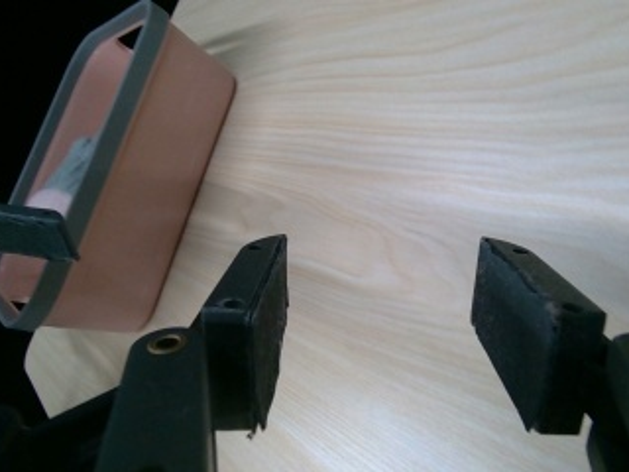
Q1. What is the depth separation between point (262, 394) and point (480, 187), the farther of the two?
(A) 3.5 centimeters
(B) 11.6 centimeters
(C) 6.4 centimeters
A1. (B) 11.6 centimeters

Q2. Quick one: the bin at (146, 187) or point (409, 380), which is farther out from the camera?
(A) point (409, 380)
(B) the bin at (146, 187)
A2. (B) the bin at (146, 187)

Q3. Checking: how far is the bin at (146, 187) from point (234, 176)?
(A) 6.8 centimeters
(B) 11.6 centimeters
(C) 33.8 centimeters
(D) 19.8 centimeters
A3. (A) 6.8 centimeters

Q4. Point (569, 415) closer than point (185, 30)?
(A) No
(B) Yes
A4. (B) Yes

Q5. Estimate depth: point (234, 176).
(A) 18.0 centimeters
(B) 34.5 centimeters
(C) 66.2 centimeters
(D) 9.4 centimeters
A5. (B) 34.5 centimeters

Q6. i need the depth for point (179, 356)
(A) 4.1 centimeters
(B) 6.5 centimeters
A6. (B) 6.5 centimeters

